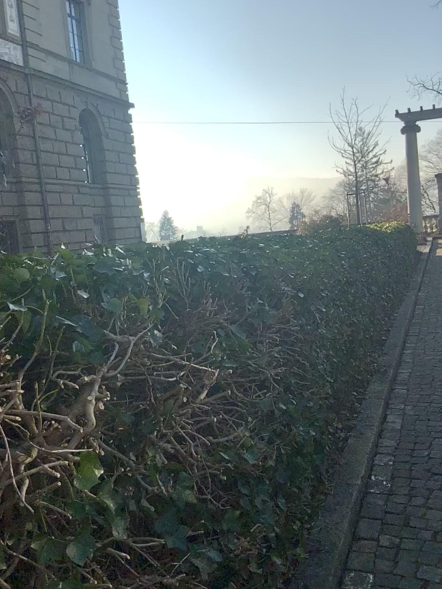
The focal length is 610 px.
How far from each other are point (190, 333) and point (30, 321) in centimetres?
88

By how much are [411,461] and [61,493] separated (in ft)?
9.62

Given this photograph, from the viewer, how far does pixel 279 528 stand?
2.46 m

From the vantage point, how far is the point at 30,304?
1.32 metres

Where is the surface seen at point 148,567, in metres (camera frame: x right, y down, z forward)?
(-0.18, 0.67, 1.52)

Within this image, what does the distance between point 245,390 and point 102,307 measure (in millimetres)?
932

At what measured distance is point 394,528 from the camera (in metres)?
3.04

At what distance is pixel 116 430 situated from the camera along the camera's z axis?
1566 millimetres

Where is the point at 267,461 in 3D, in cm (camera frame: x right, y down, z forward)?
(18, 63, 230)

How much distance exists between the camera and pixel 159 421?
5.42 ft

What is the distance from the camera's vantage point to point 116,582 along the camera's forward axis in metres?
1.38

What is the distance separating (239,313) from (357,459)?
1.85 meters

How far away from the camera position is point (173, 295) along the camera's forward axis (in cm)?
212

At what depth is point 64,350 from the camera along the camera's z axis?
1.35m

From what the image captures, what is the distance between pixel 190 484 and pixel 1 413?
2.59ft

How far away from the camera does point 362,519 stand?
3.12 metres

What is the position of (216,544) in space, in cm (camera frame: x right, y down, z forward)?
(-1, 76, 188)
